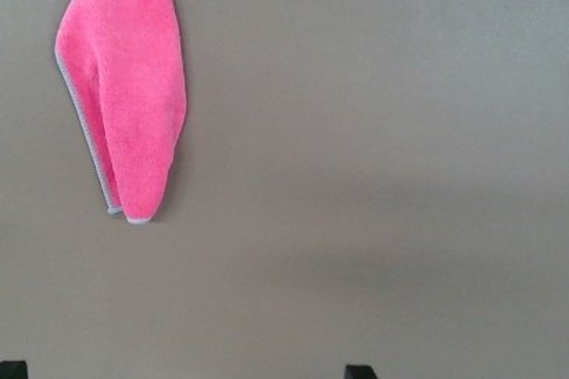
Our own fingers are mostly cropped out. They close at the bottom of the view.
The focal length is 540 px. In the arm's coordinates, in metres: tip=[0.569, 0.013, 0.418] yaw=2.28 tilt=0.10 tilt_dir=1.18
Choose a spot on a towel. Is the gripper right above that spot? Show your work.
Towel: pixel (117, 49)
Spot straight below the gripper: (194, 155)
Gap right in the picture: about -0.072 m
Gap up in the picture: about 0.111 m
Picture right, in the arm's axes = (cos(yaw), sin(yaw)) = (cos(2.28), sin(2.28)) = (-0.651, 0.759)
Picture up, in the arm's axes = (-sin(yaw), cos(yaw)) = (-0.759, -0.651)
Move = gap right * picture right + gap up * picture up = -0.072 * (-0.651, 0.759) + 0.111 * (-0.759, -0.651) = (-0.037, -0.127) m
Goal = tip + move = (0.569, 0.013) + (-0.037, -0.127) = (0.532, -0.114) m
Distance to move = sqrt((-0.037)^2 + (-0.127)^2) = 0.132 m
Lined up (within 0.02 m)? 0.132 >= 0.02, so no
